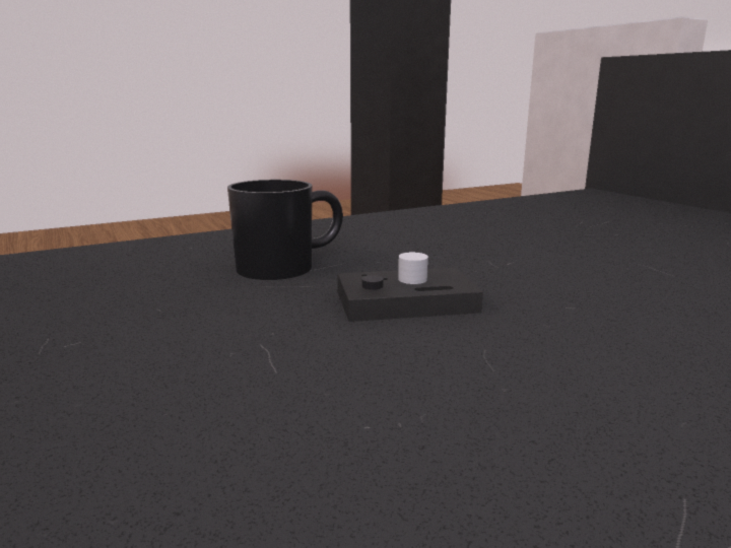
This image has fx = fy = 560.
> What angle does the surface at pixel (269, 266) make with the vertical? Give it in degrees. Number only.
2
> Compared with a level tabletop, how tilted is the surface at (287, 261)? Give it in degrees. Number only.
88
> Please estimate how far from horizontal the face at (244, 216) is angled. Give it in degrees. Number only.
88
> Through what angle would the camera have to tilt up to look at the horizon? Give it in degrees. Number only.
18
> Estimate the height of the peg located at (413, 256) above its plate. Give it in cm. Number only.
1.9
